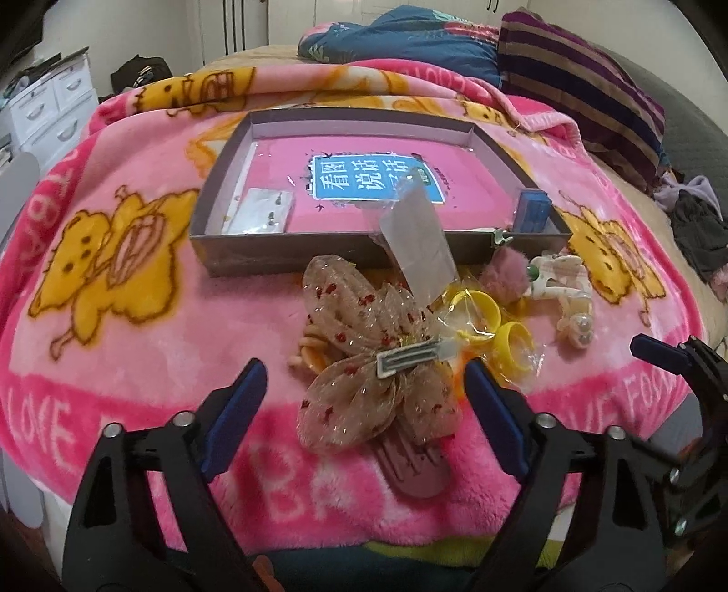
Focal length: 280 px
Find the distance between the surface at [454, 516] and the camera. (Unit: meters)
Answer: The depth is 0.117 m.
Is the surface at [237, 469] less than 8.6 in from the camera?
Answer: yes
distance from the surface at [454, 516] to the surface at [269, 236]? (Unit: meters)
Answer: About 0.198 m, straight-line.
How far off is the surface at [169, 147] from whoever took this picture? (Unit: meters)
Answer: The camera is 0.282 m from the surface at [169, 147].
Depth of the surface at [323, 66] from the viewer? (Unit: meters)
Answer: 0.362 m, roughly.
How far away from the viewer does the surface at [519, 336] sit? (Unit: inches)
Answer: Estimated at 6.9 in.
